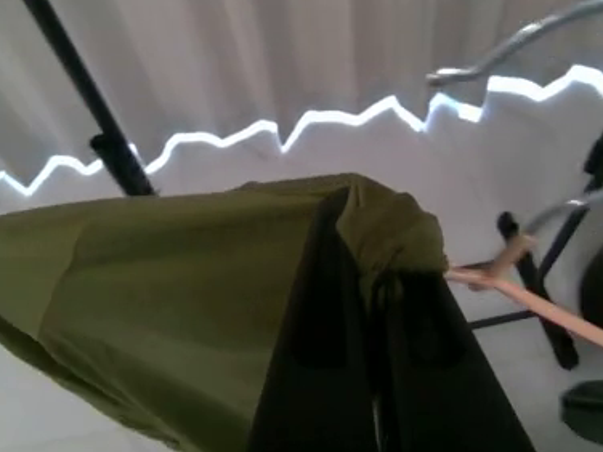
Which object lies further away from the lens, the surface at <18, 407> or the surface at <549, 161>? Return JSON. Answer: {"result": "surface at <549, 161>"}
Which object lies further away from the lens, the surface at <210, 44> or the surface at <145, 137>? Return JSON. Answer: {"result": "surface at <145, 137>"}
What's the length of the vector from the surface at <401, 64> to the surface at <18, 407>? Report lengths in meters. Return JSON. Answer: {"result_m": 1.32}
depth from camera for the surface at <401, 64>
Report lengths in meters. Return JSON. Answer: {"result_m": 1.46}
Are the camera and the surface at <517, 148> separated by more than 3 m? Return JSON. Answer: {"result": false}
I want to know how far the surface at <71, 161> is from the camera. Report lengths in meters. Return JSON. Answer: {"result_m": 1.61}
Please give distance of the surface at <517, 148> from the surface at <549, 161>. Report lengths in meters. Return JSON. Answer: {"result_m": 0.09}
